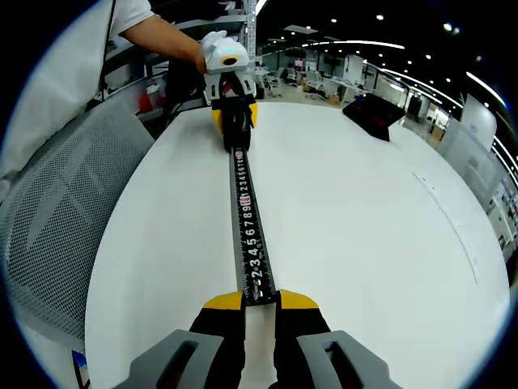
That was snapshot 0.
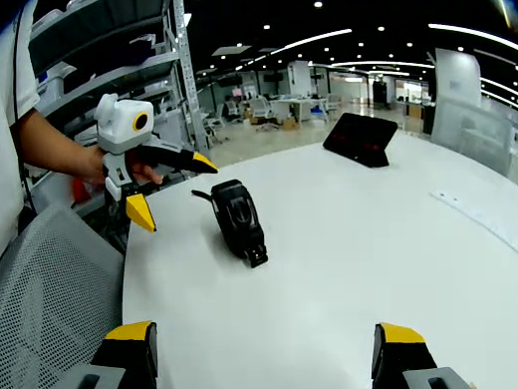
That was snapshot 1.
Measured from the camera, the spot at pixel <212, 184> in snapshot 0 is 22.3 cm away.
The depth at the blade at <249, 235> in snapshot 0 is 15.8 cm.
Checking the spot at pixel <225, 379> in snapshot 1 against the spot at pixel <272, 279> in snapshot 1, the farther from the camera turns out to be the spot at pixel <272, 279> in snapshot 1.
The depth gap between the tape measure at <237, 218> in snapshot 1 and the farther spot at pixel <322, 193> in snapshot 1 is 13.5 cm.
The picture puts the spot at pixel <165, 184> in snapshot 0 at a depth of 22.2 cm.
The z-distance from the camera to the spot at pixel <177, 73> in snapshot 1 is 119.8 cm.
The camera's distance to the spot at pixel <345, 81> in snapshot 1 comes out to 507.0 cm.
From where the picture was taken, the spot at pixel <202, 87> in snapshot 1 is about 523.1 cm away.
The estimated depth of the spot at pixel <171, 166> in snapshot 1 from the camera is 30.7 cm.
